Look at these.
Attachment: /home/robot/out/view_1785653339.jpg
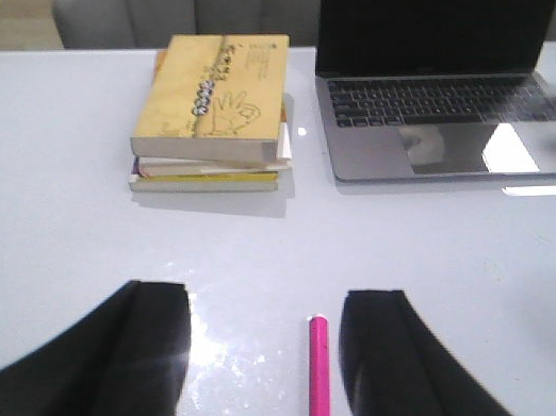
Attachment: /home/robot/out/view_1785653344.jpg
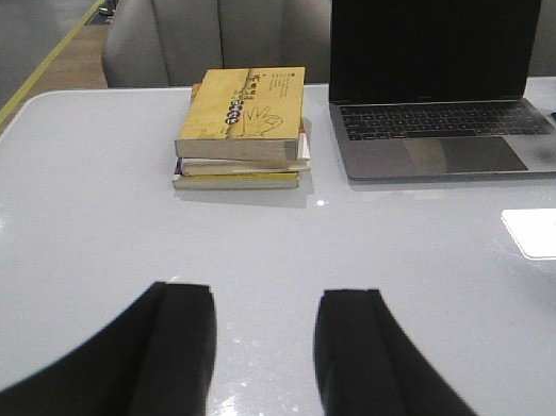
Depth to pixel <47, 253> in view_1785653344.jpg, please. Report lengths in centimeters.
The distance between the lens and pixel <47, 253> in view_1785653344.jpg is 54.6 centimetres.
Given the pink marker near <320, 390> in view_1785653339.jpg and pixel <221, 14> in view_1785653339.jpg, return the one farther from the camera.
Ranking the pink marker near <320, 390> in view_1785653339.jpg and pixel <221, 14> in view_1785653339.jpg by depth, the farther comes out as pixel <221, 14> in view_1785653339.jpg.
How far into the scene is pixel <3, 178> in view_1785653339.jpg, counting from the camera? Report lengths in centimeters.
The camera depth at pixel <3, 178> in view_1785653339.jpg is 55.5 centimetres.
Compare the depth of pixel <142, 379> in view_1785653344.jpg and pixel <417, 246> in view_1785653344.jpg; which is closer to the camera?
Between pixel <142, 379> in view_1785653344.jpg and pixel <417, 246> in view_1785653344.jpg, the lens is nearest to pixel <142, 379> in view_1785653344.jpg.
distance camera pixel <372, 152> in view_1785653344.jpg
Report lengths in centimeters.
The distance between the camera and pixel <372, 152> in view_1785653344.jpg comes out to 68.5 centimetres.
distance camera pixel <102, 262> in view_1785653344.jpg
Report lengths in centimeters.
The range from the camera to pixel <102, 262> in view_1785653344.jpg is 53.5 centimetres.
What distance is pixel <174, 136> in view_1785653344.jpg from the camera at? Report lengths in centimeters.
Relative to the camera, pixel <174, 136> in view_1785653344.jpg sits at a depth of 74.3 centimetres.
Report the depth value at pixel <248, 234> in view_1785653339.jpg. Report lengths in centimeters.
Pixel <248, 234> in view_1785653339.jpg has a depth from the camera of 50.7 centimetres.
